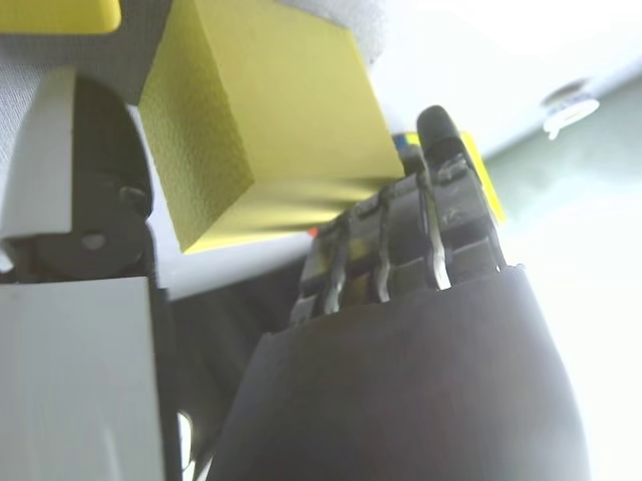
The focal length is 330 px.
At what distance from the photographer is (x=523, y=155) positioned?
0.406 m

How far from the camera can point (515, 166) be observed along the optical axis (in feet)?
1.366

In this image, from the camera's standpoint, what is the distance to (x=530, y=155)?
40.0 centimetres
